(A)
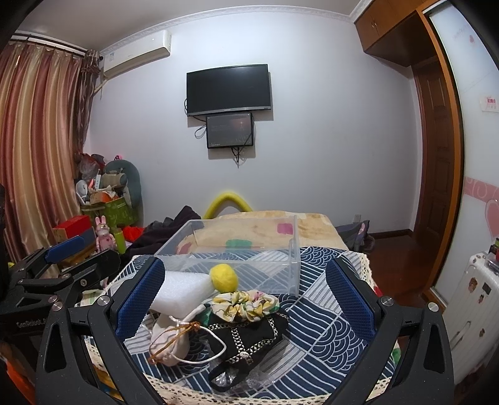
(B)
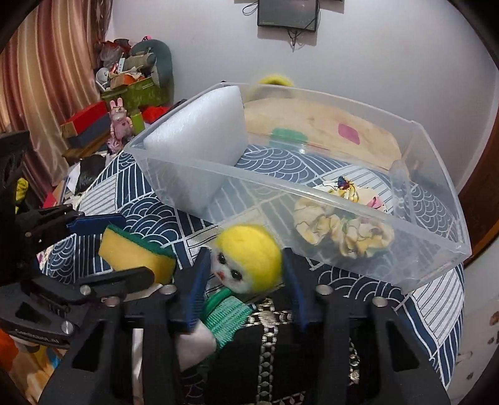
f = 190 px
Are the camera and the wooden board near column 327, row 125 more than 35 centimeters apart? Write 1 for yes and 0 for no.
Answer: 0
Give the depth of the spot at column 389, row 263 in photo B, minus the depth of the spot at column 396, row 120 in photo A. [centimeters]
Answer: -124.6
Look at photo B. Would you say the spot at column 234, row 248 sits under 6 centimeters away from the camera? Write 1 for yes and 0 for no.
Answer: 0
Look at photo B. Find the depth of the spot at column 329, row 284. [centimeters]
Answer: 12.2
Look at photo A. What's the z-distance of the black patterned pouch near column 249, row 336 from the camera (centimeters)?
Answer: 17.5
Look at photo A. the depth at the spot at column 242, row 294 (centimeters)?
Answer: 23.1
